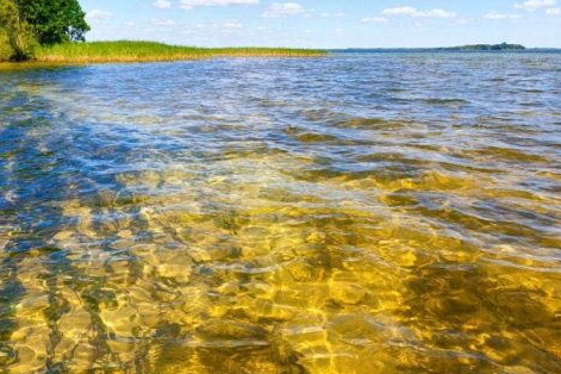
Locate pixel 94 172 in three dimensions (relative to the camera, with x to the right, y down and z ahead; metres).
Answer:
(-4.01, -0.32, 8.46)

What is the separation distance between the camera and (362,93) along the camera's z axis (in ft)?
75.0

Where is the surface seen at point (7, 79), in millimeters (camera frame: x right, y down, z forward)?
(-19873, -7853, 28275)

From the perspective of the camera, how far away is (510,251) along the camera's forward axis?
5.51 meters

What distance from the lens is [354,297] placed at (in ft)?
15.0

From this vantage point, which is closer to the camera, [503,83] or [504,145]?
[504,145]

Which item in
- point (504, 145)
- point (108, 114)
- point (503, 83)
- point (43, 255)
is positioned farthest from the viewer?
point (503, 83)

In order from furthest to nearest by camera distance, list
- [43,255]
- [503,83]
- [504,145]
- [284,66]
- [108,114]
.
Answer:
[284,66] → [503,83] → [108,114] → [504,145] → [43,255]

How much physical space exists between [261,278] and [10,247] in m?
3.43

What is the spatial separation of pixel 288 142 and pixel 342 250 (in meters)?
6.34

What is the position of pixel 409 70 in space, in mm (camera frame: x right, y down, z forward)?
(13025, -11905, 43671)

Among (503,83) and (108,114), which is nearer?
(108,114)

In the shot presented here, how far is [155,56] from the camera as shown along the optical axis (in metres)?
60.1

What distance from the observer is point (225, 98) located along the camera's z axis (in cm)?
2149

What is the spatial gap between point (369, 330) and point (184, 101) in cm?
1773

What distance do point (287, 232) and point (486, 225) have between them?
9.63ft

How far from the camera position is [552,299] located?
455 centimetres

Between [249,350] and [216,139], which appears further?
[216,139]

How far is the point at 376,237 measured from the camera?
5.91 m

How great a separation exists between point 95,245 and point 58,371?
230 centimetres

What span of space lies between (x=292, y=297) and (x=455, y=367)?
1.68m

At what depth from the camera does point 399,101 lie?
19.3 m

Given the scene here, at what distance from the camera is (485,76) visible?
3441cm
